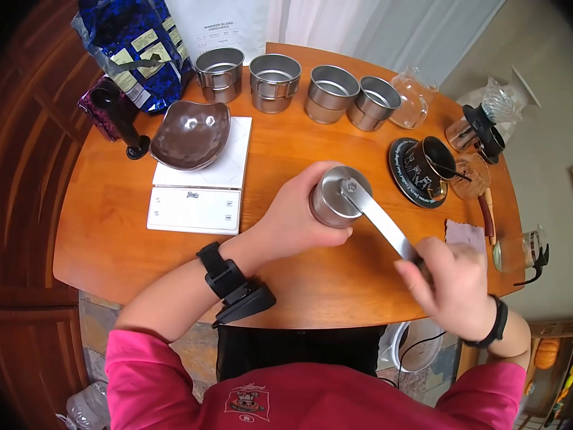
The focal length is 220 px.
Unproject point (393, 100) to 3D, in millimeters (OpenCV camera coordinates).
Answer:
(196, -215, 335)

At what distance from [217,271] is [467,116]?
0.55m

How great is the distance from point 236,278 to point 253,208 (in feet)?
0.38

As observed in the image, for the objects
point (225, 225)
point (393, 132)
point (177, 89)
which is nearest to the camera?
point (225, 225)

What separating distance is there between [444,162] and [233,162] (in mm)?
361

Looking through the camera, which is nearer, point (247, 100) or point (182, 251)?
point (182, 251)

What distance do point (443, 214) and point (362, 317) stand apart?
259 mm

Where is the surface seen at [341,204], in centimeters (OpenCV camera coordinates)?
(4.6, -0.9, 18.1)

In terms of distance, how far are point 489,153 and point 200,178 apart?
0.74m

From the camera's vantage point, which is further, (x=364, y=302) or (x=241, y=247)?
(x=364, y=302)

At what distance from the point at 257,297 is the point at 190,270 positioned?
0.262 ft

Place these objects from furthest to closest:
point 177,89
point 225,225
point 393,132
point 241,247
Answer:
point 393,132 > point 177,89 > point 225,225 > point 241,247

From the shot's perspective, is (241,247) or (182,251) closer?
(241,247)

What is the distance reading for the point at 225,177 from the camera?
0.28 m

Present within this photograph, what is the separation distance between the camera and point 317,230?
0.20 metres

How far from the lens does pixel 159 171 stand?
272 mm

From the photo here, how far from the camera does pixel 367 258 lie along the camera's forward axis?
30.2 centimetres

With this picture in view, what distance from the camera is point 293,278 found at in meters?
0.28

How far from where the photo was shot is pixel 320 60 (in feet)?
1.35

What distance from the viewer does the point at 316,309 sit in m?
0.28

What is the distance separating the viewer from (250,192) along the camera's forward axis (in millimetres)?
312

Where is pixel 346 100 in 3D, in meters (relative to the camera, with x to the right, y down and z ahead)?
(0.096, -0.187, 0.316)

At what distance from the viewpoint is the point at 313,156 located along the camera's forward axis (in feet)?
1.12
